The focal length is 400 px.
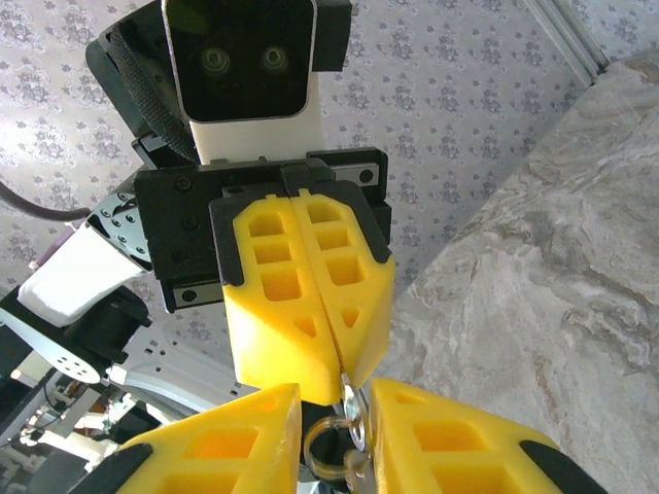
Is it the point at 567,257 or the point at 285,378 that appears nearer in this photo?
the point at 285,378

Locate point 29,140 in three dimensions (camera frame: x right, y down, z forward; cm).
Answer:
(-48.3, -17.2, 63.7)

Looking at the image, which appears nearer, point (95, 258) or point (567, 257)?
point (95, 258)

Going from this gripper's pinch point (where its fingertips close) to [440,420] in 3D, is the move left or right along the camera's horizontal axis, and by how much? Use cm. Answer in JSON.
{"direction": "right", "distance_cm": 1.8}

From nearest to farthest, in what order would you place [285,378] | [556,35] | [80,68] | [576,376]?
[285,378] < [576,376] < [80,68] < [556,35]

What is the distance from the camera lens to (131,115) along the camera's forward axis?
219mm

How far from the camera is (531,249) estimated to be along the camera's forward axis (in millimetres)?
556

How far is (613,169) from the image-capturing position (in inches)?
21.03

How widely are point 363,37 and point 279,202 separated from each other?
0.663 m

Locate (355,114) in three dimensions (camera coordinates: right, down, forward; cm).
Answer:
(4.5, -23.8, 72.1)

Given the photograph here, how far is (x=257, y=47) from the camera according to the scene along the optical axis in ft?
0.399

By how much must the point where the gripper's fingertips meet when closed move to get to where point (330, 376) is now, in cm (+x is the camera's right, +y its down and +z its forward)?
(-0.1, -0.4, 0.4)

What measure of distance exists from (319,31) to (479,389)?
0.455 meters

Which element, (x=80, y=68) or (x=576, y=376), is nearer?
(x=576, y=376)

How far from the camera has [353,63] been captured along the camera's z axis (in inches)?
27.49

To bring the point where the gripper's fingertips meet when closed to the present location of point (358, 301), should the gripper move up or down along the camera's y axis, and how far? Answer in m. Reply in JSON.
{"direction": "up", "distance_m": 0.021}

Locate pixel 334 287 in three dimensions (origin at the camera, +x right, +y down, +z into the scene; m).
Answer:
(0.001, 0.011, 0.111)

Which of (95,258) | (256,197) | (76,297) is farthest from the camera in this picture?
(76,297)

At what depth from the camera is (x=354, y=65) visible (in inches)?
27.55

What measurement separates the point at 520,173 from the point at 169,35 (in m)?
0.703

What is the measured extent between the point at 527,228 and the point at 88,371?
0.590m

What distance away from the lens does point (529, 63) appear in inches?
29.69

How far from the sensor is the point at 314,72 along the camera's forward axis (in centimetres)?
14.1

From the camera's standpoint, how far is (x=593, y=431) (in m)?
0.350

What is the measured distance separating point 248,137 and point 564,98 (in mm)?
839

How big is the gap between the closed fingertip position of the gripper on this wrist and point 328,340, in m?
0.014

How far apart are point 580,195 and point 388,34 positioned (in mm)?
413
